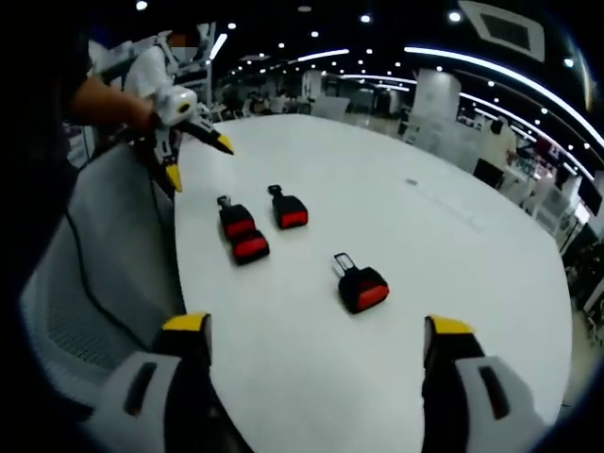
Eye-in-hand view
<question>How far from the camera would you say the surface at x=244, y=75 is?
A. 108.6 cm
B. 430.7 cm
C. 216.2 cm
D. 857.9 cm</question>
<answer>B</answer>
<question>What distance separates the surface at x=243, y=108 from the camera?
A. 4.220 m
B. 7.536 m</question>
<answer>A</answer>
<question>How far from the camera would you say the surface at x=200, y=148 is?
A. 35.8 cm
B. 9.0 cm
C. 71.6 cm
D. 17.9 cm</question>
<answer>C</answer>
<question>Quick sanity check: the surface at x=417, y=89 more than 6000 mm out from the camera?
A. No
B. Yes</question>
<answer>A</answer>
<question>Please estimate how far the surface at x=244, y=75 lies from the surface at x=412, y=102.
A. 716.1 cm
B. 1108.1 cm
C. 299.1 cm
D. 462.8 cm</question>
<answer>D</answer>
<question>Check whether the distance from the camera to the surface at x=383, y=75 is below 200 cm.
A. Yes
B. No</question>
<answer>B</answer>
